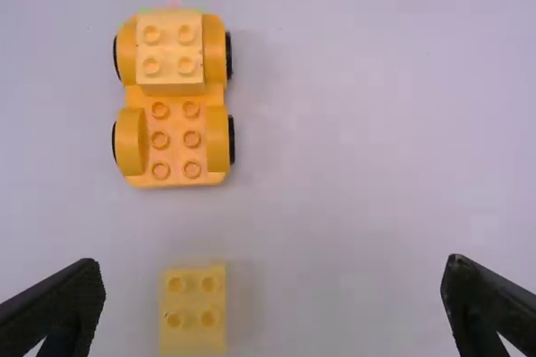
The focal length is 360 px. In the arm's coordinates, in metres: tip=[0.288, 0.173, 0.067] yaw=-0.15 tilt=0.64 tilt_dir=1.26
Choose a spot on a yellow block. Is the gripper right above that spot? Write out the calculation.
Yellow block: pixel (192, 291)
Going straight down, the gripper lands at: (249, 243)
Error right in the image ≈ -0.029 m
Error up in the image ≈ -0.022 m
Image right, in the arm's axes = (cos(yaw), sin(yaw)) = (cos(-0.15), sin(-0.15)) = (0.989, -0.149)
Image up, in the arm's axes = (-sin(yaw), cos(yaw)) = (0.149, 0.989)
Move = error right × image right + error up × image up = -0.029 × (0.989, -0.149) + (-0.022) × (0.149, 0.989) = (-0.032, -0.017) m
Target = tip + move = (0.288, 0.173) + (-0.032, -0.017) = (0.256, 0.156) m
Distance to move = √((-0.032)² + (-0.017)²) = 0.036 m
Lined up (within 0.02 m)? 0.036 ≥ 0.02, so no
